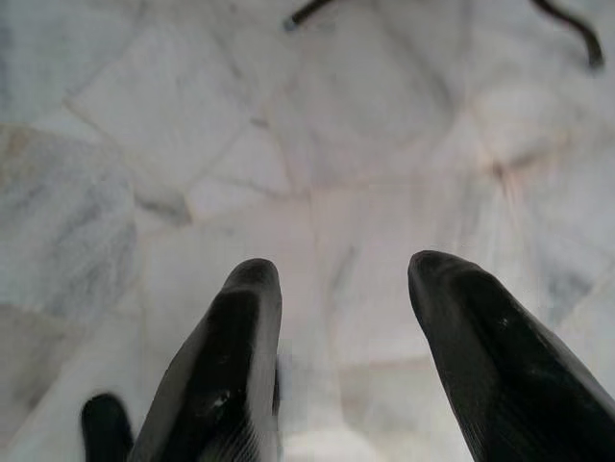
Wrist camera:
Find the distance between the point at x=439, y=53 and the camera. No need to be exact.
0.83 m

what's the real distance the point at x=478, y=295 to the point at x=319, y=100
No need to be exact.
0.78 m

What distance is the point at x=307, y=139 from the camera at? No need to be exact.
0.77 m

